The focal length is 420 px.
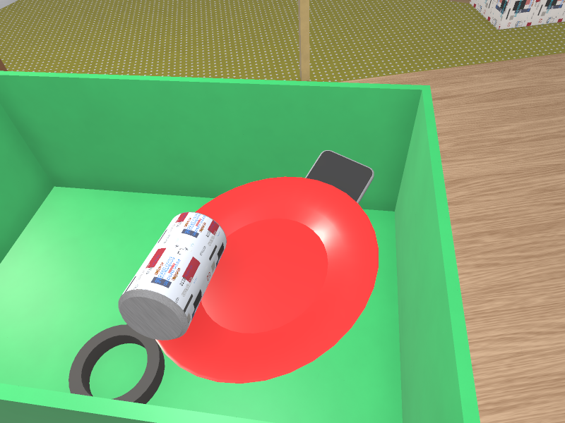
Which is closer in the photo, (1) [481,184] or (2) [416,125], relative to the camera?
(2) [416,125]

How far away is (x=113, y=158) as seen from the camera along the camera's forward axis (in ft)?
2.167

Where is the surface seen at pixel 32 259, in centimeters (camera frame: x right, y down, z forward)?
(-37.4, 7.2, 63.1)

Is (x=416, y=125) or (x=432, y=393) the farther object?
(x=416, y=125)

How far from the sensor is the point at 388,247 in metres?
0.613

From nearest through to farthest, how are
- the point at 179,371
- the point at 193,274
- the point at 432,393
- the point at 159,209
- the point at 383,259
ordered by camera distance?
the point at 432,393 → the point at 193,274 → the point at 179,371 → the point at 383,259 → the point at 159,209

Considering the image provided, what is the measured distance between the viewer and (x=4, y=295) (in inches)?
23.30

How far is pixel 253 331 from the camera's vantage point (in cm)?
40.7

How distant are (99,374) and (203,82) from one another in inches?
15.01

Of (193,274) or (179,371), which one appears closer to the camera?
(193,274)

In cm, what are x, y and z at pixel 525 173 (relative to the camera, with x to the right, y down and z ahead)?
(40.4, -6.4, 70.2)

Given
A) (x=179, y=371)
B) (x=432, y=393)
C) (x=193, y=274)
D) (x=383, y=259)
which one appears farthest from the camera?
(x=383, y=259)

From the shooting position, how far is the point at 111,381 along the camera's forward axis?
0.504 metres

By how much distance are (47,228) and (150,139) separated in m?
0.231

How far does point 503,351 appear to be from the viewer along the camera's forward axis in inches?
19.95

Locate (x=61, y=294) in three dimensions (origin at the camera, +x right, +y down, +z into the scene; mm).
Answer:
(-308, 116, 588)

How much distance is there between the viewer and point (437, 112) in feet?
2.700

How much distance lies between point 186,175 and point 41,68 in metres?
2.332

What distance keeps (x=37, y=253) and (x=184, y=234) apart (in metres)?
0.355

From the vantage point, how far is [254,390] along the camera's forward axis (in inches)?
19.24

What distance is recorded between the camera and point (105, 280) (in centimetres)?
59.9

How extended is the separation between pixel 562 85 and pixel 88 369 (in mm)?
987

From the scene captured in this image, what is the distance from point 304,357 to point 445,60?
7.612 ft
